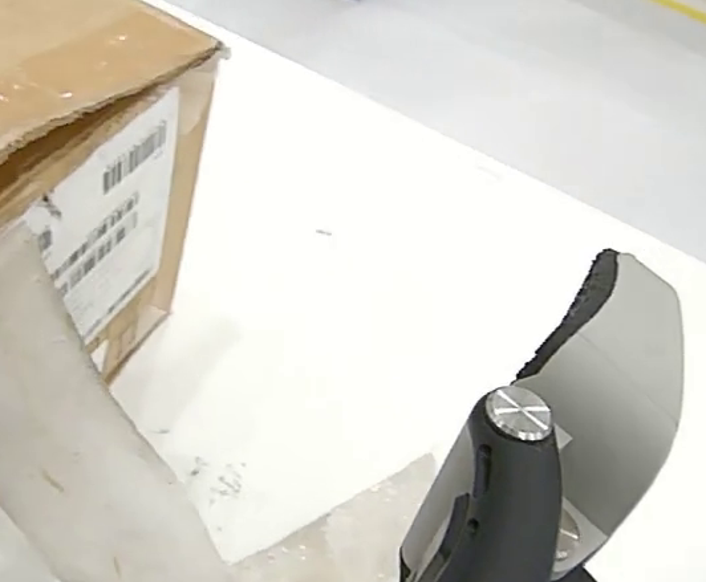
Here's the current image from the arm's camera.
Q1. What's the 3D distance the spot at [645, 106] to the spot at [684, 240] in inches? Round it.
A1. 20

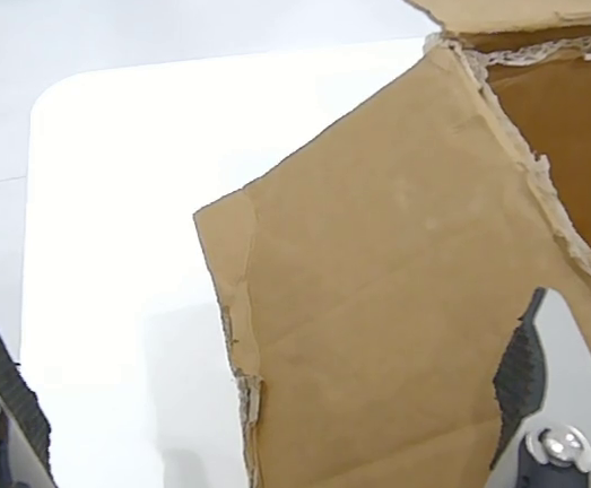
Q2. What's the 3D distance the spot at [0, 243] to the spot at [281, 193] in inches? Round it.
A2. 43

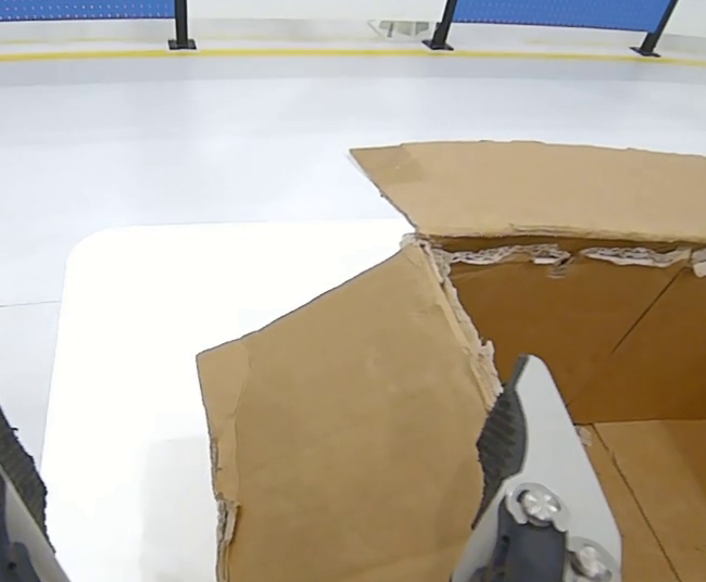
Q3. What's the 3D distance the spot at [327, 447] to the spot at [545, 314] in inches? Round it.
A3. 6

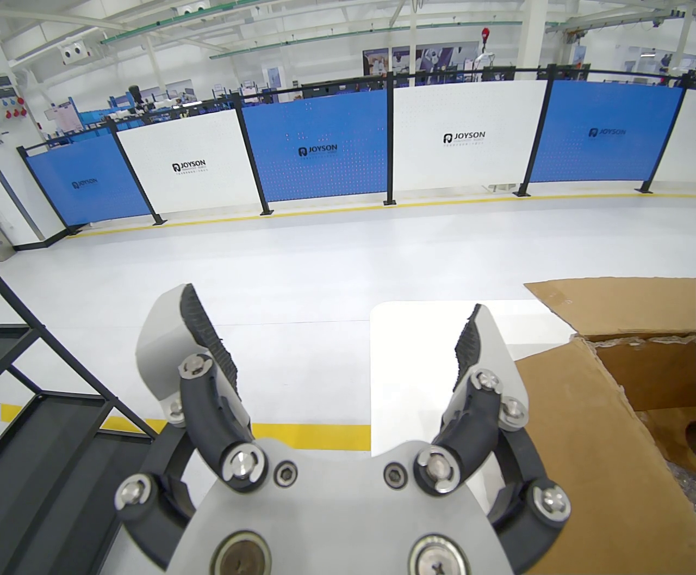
Q4. What's the 3D distance the spot at [211, 40] to the spot at [367, 105] in inches? Round it.
A4. 177

